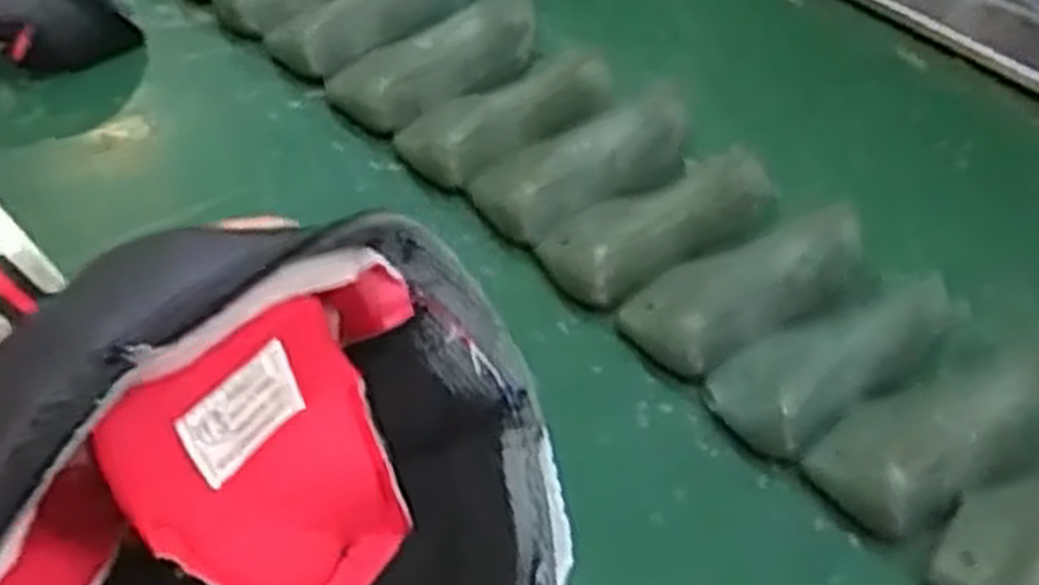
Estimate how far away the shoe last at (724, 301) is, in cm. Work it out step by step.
Edge pixels: (638, 348), (859, 220)
Real size ≈ 17.9 cm
Size in pixels = √((859 - 638)² + (348 - 220)²) = 255 px
Focal length ≈ 1100 px
Distance from the camera = focal length · real size / size in pixels = 1100 · 17.9 / 255 = 77.2 cm
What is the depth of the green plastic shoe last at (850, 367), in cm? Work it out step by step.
Edge pixels: (733, 433), (942, 277)
Real size ≈ 17.6 cm
Size in pixels = √((942 - 733)² + (433 - 277)²) = 261 px
Distance from the camera = focal length · real size / size in pixels = 1100 · 17.6 / 261 = 74.2 cm
